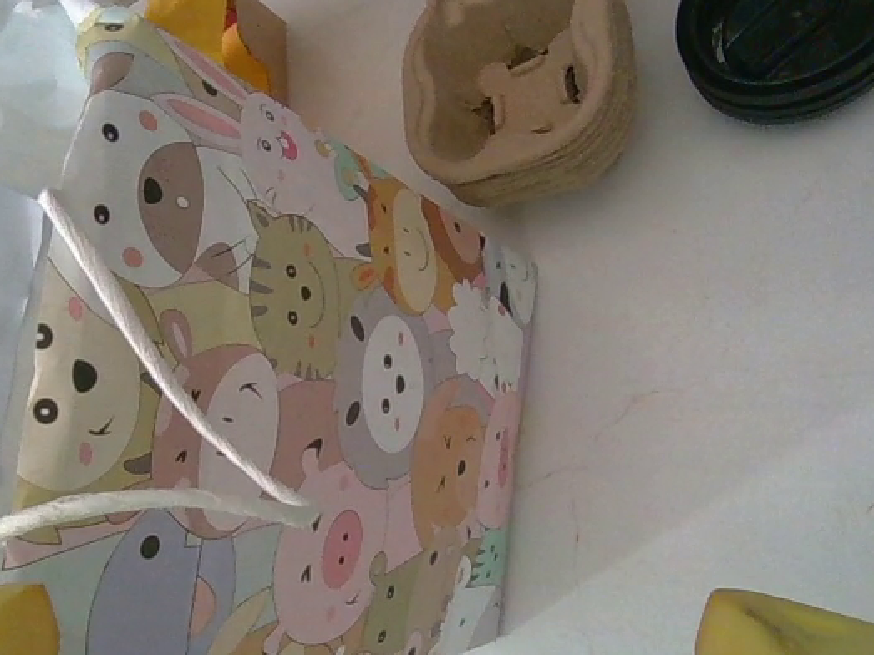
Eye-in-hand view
Could you work out how far sideways the hand has to go to line up with the black lid at (x=792, y=39)? In inches, please. Format: JSON Count right as positive.
=> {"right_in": 7.1}
Quick check: fingertips to the black lid at (x=792, y=39), along the approach axis, how far? In inches, please. Format: JSON
=> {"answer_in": 9.9}
Relative to the claw's center line in the wrist camera, how far up or down is the black lid at (x=792, y=39)? In inches, please. Format: JSON Positive means up.
=> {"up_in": 3.1}
